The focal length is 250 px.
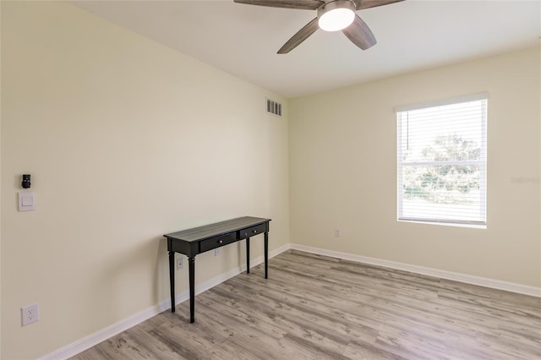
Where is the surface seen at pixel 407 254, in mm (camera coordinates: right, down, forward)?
(1850, 1014, 3441)

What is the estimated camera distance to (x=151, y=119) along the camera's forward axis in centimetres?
245

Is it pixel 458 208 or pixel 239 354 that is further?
pixel 458 208

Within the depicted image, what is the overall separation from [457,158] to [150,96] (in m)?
3.56

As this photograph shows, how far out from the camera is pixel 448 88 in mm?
3098

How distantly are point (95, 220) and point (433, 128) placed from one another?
3.84m

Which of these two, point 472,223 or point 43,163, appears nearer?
point 43,163

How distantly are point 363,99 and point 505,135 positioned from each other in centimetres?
169

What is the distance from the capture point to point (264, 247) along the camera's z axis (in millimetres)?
3547

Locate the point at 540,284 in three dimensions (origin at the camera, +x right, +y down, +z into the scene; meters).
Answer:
(2.86, 1.10, 2.69)

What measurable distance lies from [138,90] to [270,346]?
249cm

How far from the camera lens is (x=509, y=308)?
2.46 meters

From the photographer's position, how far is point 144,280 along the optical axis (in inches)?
94.0

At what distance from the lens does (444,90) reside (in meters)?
3.12

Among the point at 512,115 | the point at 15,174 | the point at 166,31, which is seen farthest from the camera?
the point at 512,115

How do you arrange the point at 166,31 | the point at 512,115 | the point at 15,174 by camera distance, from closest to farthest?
1. the point at 15,174
2. the point at 166,31
3. the point at 512,115

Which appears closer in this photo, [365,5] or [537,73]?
[365,5]

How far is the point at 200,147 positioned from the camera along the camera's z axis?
9.63 ft

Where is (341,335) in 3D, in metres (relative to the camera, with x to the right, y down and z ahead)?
(0.59, 1.29, 2.10)

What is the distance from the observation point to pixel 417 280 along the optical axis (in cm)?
314

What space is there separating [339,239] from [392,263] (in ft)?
2.62

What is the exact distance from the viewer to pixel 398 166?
351cm

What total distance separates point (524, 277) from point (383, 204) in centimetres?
160
